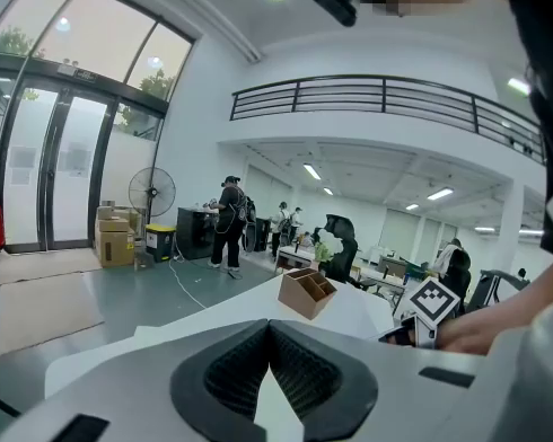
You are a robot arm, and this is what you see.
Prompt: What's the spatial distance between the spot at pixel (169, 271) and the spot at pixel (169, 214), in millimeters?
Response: The distance is about 1291 millimeters.

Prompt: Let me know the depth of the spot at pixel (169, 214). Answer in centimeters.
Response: Depth: 289.6 centimeters.

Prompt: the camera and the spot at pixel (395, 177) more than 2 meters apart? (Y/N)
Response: Y.

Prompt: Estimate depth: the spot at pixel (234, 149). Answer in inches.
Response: Estimated at 158.6 inches.

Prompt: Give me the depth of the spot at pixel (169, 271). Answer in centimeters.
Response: Estimated at 206.0 centimeters.

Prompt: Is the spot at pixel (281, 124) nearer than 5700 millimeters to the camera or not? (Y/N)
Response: Y.

